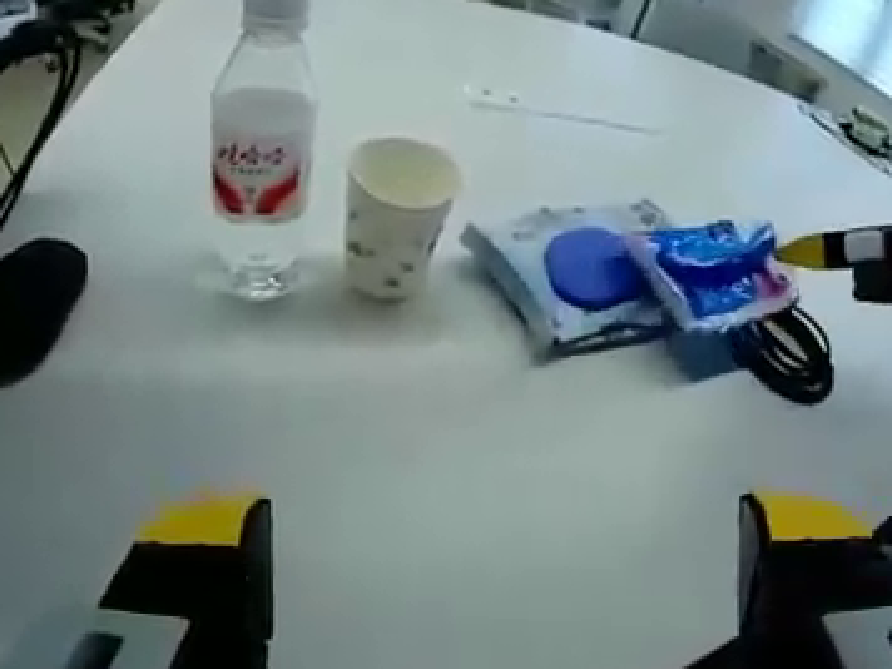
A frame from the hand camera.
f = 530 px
If the blue disc were shoved to the left across the picture, would it head toward the middle or the edge?
Answer: the middle
If the blue disc stays put and the paper cup is nudged sideways toward it, is the paper cup nudged right or left?
Answer: right
